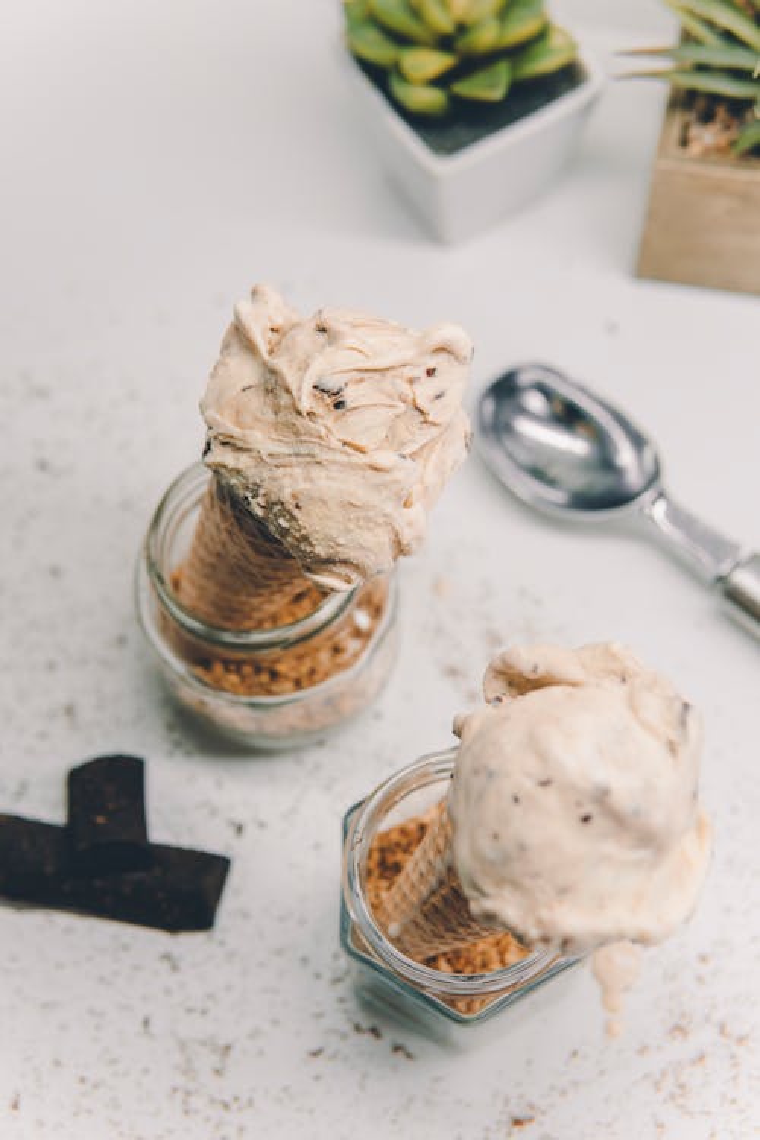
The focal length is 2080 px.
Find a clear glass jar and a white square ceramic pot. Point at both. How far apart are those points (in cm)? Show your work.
Clear glass jar: at (392, 965), depth: about 56.1 cm
White square ceramic pot: at (484, 161), depth: about 70.6 cm
Gap across the image: about 24.7 cm
Depth gap = 70.6 - 56.1 = 14.5 cm
Distance = sqrt(gap across the image^2 + depth gap^2) = sqrt(24.7^2 + 14.5^2) = 28.6 cm
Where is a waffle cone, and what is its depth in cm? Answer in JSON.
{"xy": [430, 900], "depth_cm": 53.1}
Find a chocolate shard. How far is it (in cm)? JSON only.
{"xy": [108, 815], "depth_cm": 63.2}
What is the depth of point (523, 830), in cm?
47.0
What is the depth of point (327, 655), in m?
0.64
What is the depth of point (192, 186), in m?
0.75
